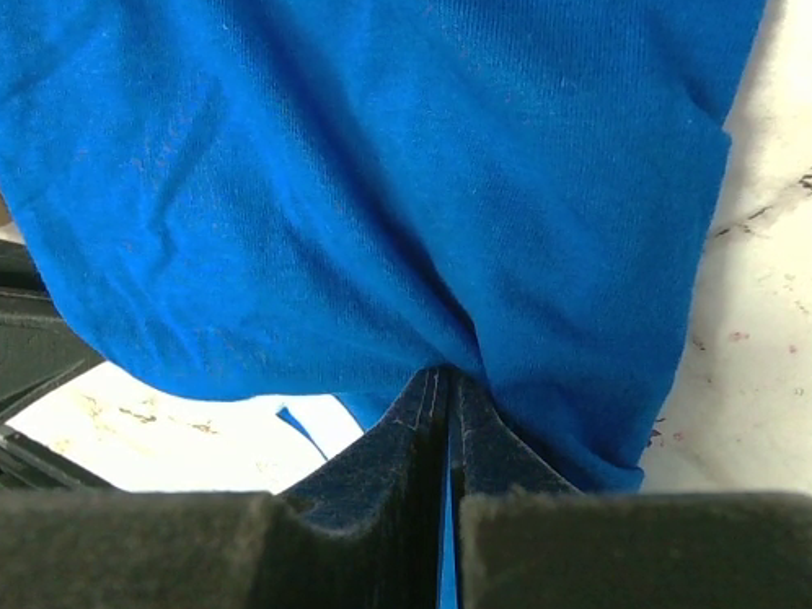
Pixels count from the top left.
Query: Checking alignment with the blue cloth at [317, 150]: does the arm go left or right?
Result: Left, I think.
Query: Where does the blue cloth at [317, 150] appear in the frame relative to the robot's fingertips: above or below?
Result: In the frame, the blue cloth at [317, 150] is above the robot's fingertips.
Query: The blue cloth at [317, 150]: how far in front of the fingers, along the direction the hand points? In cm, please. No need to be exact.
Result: Roughly 2cm.
